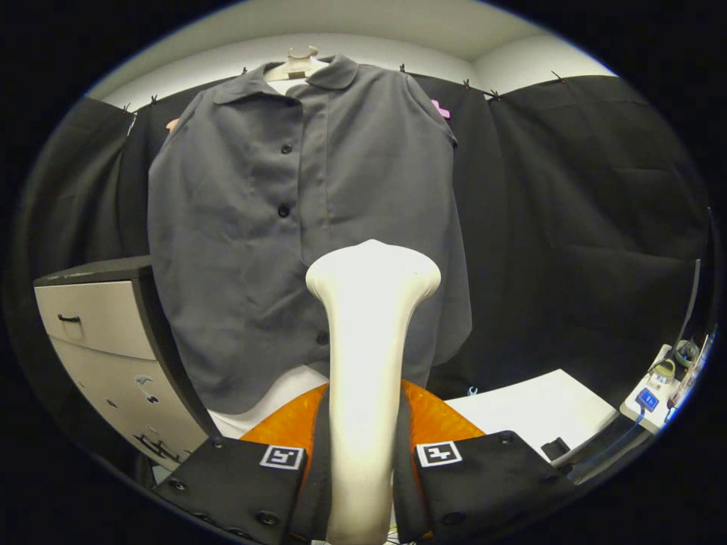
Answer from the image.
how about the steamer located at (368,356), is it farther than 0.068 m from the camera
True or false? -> true
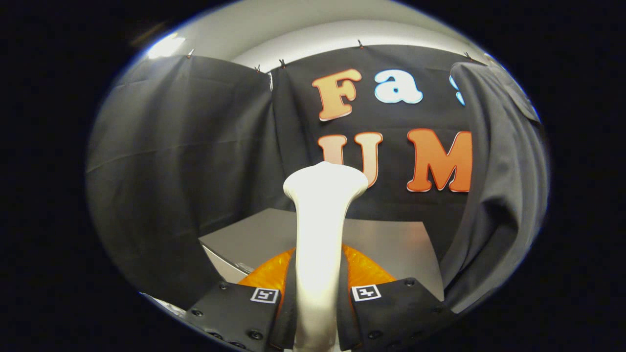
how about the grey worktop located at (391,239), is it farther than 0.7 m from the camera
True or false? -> false
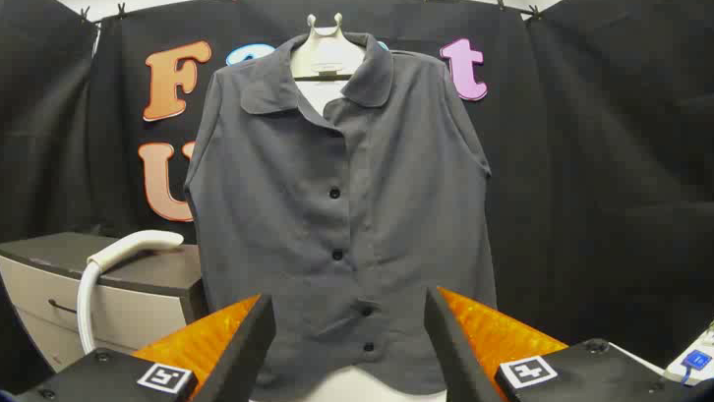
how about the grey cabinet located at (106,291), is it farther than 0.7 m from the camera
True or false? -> false
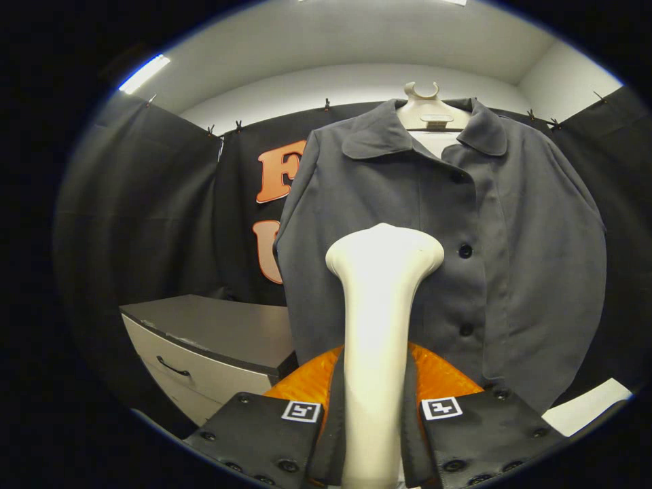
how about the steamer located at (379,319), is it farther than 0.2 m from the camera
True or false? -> false
